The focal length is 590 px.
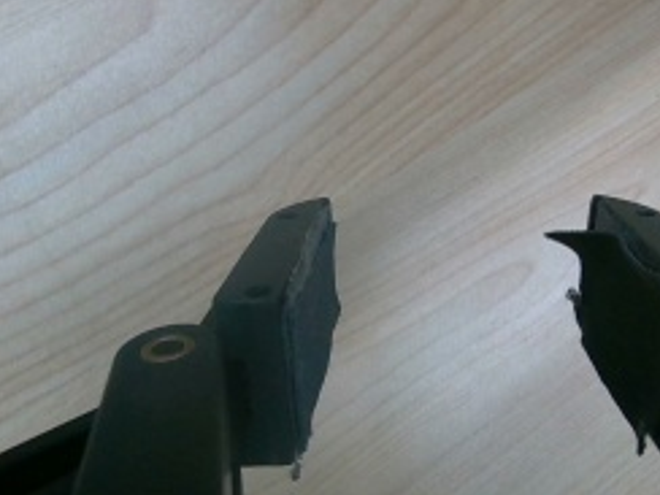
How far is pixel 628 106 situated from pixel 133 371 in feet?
0.59

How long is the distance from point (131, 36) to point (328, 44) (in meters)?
0.06

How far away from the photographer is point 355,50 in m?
0.18

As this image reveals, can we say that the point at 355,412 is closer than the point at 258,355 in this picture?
No

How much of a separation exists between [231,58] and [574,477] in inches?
6.57

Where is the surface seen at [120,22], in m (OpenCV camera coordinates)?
(-0.058, -0.064, 0.178)

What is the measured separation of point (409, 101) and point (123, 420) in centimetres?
13.9

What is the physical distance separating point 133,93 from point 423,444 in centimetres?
13.2

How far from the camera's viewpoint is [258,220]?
0.18m

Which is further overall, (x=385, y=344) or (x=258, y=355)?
(x=385, y=344)

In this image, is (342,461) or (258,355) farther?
(342,461)

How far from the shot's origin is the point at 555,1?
0.19 meters

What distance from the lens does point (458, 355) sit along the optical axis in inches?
6.93

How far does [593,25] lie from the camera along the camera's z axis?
188 mm

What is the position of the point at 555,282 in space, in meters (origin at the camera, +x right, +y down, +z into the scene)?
(0.073, 0.011, 0.180)

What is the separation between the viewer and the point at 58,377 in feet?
0.55

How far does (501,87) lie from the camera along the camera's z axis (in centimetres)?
18.4

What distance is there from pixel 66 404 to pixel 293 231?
101 millimetres

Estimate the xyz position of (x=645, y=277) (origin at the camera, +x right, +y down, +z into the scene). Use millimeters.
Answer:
(47, 4, 81)

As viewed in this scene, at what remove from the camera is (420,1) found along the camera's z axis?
184 mm

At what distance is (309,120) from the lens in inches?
7.05
